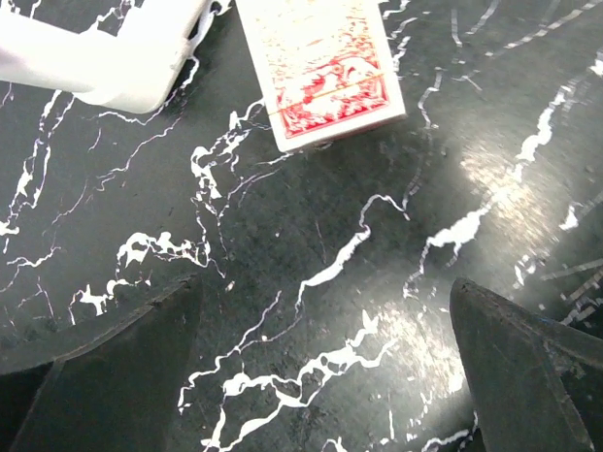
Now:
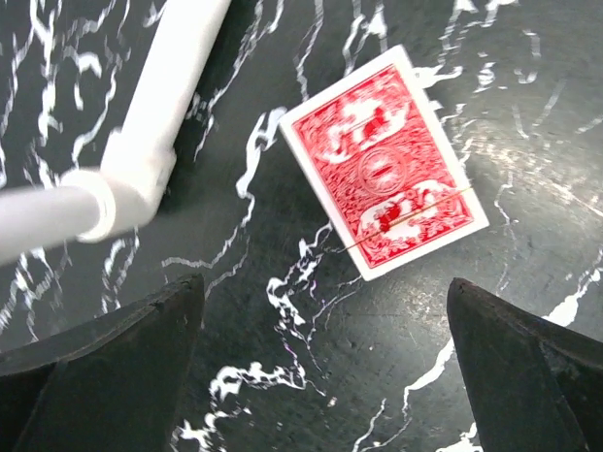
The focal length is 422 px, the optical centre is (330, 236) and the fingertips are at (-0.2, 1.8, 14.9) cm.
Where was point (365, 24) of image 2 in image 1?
out of view
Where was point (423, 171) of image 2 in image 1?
[353, 48]
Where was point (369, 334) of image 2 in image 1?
[277, 219]
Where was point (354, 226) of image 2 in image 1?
[280, 93]
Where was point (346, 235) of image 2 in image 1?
[270, 101]
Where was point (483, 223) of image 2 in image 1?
[399, 110]
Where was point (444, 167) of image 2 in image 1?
[372, 47]
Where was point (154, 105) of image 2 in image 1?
out of view
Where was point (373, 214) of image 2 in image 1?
[299, 84]
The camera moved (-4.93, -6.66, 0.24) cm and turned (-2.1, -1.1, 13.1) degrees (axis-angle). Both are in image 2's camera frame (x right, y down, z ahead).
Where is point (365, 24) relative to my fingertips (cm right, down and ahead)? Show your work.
In image 1: out of view, so can't triangulate
Depth ≈ 19.8 cm
Right of the camera ≈ 1.7 cm
Down from the camera ≈ -10.1 cm
Offset = (right, down, depth) − fingertips = (1.7, -10.1, 19.8) − (-0.2, 1.8, 14.9) = (1.9, -11.9, 4.9) cm
Would closing now pinch that exact spot? no
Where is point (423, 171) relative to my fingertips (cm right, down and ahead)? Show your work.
In image 1: (353, 48)
Lens distortion: small
Corrected for the turn = (353, 48) rotated by (2.1, 1.1, -13.1) degrees = (316, 28)
Parallax in y = 28 − 171 = -143 px
Pixels from centre = 28 − 236 = -208 px
Depth = (focal length × move down − pixels from centre × move ahead) / parallax = (422 × (-6.66) − (-208) × 0.24) / (-143) = (-2810.52 − (-49.92)) / (-143) = -2760.6 / (-143) = 19.3 cm
Right of the camera = (x − centre x) × depth / focal length = (423 − 330) × 19.3 / 422 = 4.3 cm
Down from the camera = (y − centre y) × depth / focal length = (171 − 236) × 19.3 / 422 = -3.0 cm
Offset = (right, down, depth) − fingertips = (4.3, -3.0, 19.3) − (-0.2, 1.8, 14.9) = (4.5, -4.8, 4.4) cm
Would closing now pinch that exact spot? no
